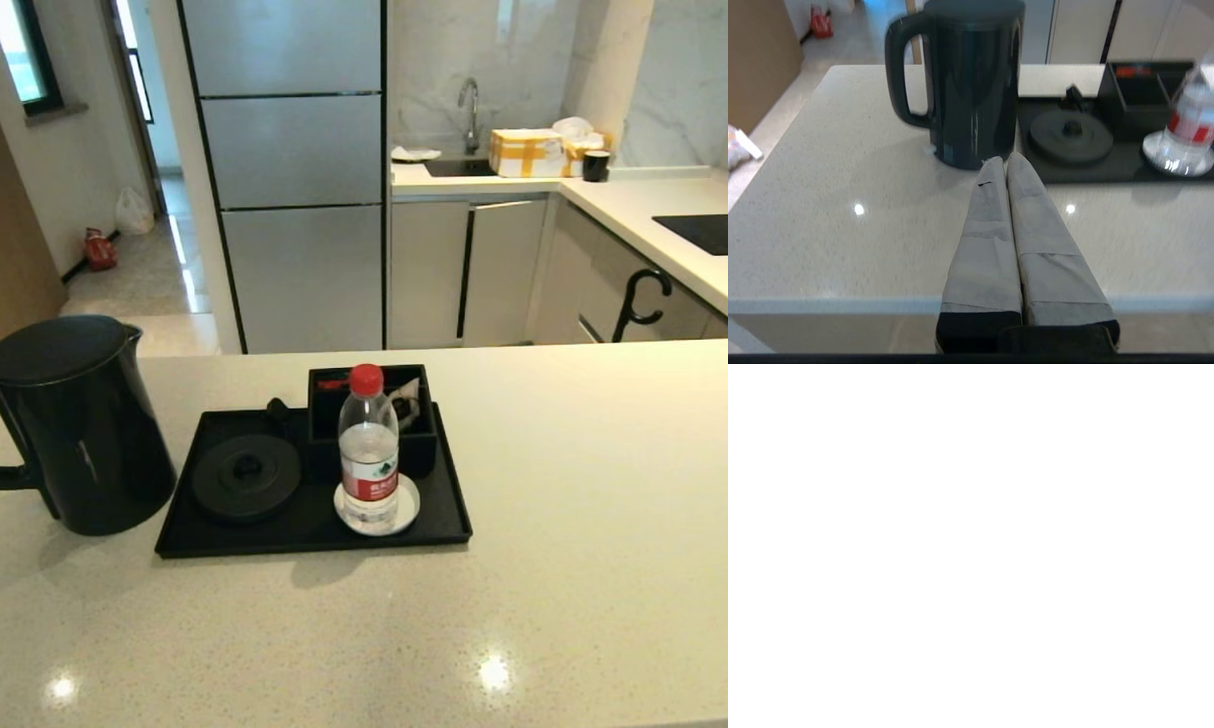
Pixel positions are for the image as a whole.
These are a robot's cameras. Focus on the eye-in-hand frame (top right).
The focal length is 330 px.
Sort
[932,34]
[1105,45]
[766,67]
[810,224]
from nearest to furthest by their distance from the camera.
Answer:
[932,34]
[810,224]
[1105,45]
[766,67]

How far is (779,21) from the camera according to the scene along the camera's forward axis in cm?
241.3

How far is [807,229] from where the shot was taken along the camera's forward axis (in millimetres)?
439

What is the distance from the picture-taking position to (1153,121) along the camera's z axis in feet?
1.792

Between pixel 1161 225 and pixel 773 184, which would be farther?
pixel 773 184

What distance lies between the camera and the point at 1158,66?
0.585 meters

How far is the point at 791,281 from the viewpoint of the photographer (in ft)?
1.265

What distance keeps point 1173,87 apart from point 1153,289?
0.389 meters

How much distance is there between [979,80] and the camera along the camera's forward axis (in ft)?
1.398

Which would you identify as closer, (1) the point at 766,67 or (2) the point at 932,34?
(2) the point at 932,34

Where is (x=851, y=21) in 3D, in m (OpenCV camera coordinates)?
(-1.235, -1.651, 3.387)

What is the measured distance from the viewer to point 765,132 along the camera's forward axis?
207.6 centimetres

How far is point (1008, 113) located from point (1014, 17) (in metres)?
0.130

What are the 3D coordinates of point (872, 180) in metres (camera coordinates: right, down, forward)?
(-0.151, -0.001, 0.504)

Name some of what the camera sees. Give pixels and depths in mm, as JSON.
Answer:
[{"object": "kettle", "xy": [975, 86], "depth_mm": 430}]

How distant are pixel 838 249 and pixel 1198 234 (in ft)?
1.553

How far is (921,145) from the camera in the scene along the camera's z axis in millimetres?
567

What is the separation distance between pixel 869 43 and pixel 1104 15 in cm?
207.6
